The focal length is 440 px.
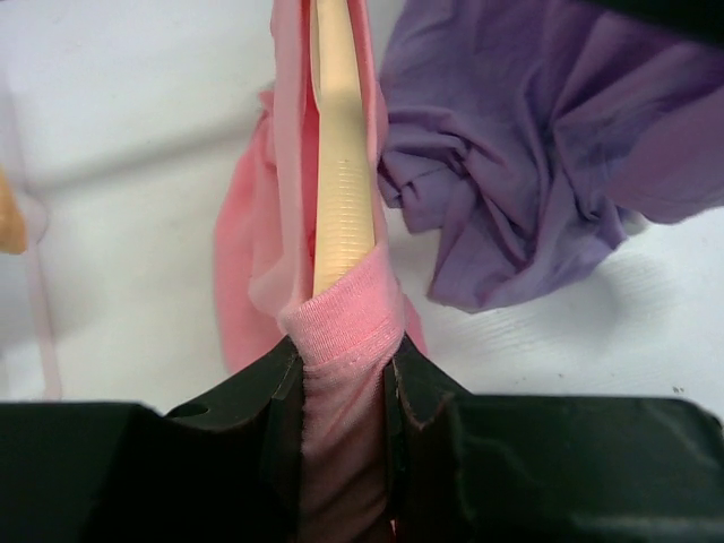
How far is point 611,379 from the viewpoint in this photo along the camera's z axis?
1.216 feet

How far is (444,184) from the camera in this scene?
399mm

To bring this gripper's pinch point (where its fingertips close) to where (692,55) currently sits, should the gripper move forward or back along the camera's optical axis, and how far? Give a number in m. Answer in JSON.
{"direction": "forward", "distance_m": 0.097}

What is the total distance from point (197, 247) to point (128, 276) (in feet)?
0.219

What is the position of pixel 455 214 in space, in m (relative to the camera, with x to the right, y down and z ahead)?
(0.081, -0.057, 0.396)

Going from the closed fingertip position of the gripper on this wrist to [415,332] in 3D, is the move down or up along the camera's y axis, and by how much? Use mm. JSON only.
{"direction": "down", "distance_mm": 31}

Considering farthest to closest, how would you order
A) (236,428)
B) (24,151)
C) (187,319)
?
(24,151) → (187,319) → (236,428)

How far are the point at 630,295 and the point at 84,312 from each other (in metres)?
0.485

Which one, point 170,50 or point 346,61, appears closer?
point 346,61

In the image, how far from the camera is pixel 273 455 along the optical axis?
0.254 ft

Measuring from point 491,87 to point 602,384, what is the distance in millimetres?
293

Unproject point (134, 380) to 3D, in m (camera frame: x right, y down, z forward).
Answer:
(-0.198, 0.088, 0.375)

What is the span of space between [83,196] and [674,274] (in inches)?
21.70

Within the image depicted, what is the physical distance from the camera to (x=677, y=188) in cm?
28.0

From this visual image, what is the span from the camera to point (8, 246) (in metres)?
0.232

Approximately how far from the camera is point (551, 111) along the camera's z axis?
39.1 cm

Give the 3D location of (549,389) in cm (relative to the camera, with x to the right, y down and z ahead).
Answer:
(15.5, 9.4, 37.0)

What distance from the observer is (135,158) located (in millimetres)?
425

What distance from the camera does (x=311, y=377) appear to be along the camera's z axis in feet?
0.351

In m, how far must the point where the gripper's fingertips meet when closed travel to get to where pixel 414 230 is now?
0.264

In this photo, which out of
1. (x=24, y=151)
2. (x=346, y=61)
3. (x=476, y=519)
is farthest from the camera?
(x=24, y=151)

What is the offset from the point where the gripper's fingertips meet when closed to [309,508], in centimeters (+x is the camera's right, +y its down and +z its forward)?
(-0.7, 3.9, -4.5)

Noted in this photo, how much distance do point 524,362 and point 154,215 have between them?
1.177 feet

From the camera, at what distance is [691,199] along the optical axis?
0.283m

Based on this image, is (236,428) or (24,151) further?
(24,151)

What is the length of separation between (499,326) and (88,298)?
0.365 metres
